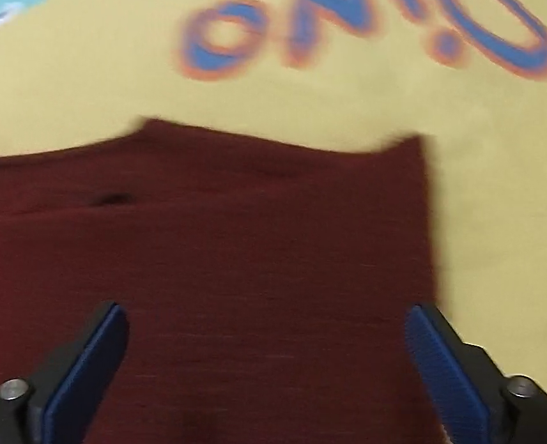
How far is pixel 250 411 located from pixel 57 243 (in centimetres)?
15.5

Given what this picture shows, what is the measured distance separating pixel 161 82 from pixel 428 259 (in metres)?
0.235

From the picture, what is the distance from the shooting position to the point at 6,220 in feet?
0.772

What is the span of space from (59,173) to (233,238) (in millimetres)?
143

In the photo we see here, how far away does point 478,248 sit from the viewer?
0.213 metres

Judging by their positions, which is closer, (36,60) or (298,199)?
(298,199)

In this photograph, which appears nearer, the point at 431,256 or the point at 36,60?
the point at 431,256

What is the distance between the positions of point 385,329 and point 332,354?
2.8 cm

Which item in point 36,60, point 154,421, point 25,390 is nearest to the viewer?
point 25,390

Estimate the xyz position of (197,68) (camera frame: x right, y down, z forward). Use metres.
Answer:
(-0.061, -0.122, 0.295)

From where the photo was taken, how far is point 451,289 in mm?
205

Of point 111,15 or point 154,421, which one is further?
point 111,15

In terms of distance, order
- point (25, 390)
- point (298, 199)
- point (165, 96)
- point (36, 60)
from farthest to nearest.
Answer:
point (36, 60), point (165, 96), point (298, 199), point (25, 390)

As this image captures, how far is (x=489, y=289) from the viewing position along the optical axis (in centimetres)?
20.2

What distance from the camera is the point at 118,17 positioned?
35.1cm

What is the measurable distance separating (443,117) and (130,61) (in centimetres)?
26.0

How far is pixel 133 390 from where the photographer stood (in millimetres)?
183

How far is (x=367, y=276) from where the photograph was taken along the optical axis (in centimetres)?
19.2

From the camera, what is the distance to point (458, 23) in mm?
303

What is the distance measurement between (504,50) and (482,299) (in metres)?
0.229

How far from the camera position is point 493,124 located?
0.246 metres

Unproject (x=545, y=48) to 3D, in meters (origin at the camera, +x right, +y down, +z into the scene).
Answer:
(0.265, -0.163, 0.289)

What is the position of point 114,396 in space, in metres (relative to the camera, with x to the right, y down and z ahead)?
(-0.083, 0.093, 0.182)
